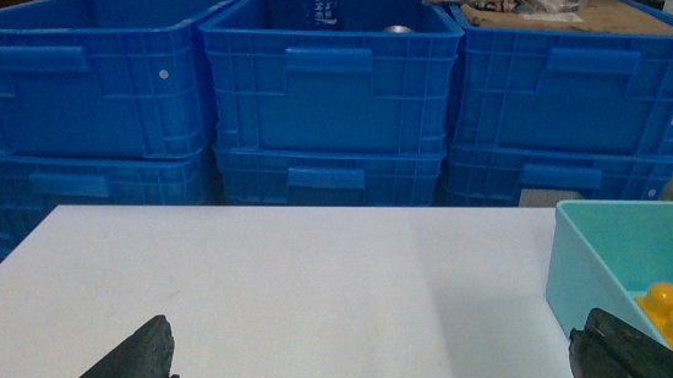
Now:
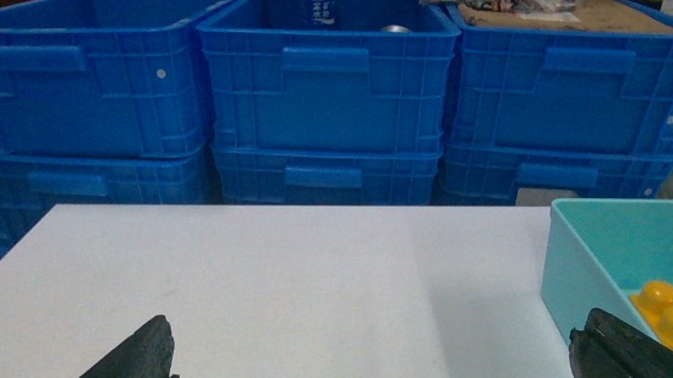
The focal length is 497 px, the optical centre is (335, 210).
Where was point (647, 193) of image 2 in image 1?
[651, 195]
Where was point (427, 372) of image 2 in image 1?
[432, 374]
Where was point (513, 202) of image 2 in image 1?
[516, 203]
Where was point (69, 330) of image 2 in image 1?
[72, 332]
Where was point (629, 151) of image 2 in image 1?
[633, 151]
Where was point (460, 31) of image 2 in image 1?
[464, 31]
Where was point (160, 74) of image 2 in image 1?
[163, 74]
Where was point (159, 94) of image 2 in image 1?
[162, 95]
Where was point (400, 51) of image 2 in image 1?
[403, 52]
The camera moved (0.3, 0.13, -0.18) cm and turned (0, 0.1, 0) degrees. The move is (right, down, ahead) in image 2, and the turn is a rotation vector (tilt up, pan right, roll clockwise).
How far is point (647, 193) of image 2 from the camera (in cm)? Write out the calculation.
Same point in image 1: (651, 195)
Lens distortion: small
With the camera's turn undone = (651, 195) rotated by (0, -0.1, 0) degrees = (650, 195)
Disparity in x = 650 − 647 = 3 px, too small to triangulate
Depth ≈ 69.9 cm
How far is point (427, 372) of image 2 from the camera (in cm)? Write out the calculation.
Same point in image 1: (432, 374)
Lens distortion: small
With the camera's turn undone = (432, 374) rotated by (0, -0.1, 0) degrees = (431, 374)
Disparity in x = 431 − 427 = 4 px, too small to triangulate
Depth ≈ 40.5 cm
